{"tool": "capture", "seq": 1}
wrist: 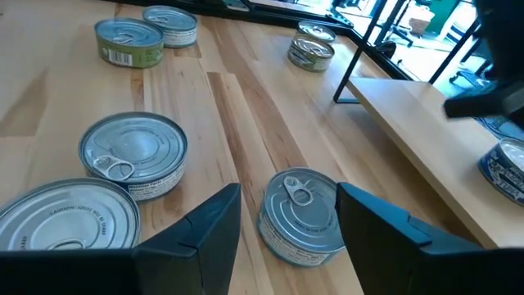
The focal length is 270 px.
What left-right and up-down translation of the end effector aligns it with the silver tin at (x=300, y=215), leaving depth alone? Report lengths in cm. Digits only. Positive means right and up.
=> (1.8, -7.8)
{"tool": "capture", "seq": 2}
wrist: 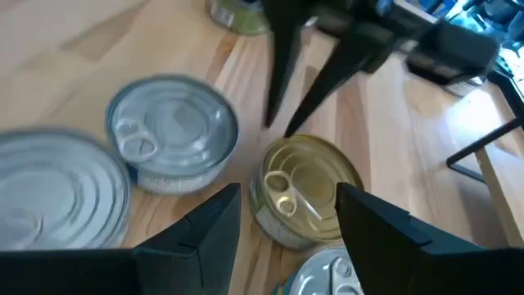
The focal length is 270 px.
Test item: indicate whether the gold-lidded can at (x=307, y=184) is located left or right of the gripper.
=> right
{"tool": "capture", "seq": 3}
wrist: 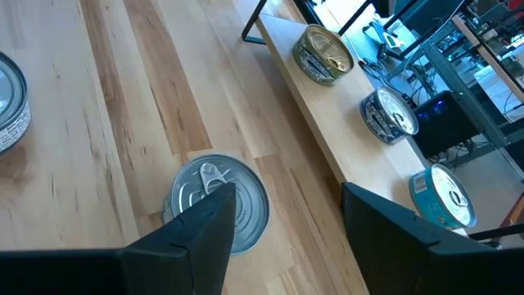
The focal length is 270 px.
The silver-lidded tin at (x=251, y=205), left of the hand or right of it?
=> left
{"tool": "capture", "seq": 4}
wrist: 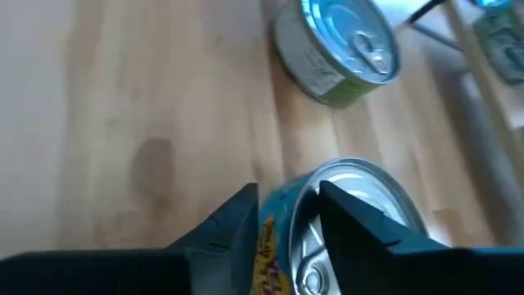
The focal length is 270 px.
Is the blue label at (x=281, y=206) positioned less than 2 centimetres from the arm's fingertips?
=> yes
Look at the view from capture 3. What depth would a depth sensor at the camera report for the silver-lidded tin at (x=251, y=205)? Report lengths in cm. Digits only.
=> 23.1
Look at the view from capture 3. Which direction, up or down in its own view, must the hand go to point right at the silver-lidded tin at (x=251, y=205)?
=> down
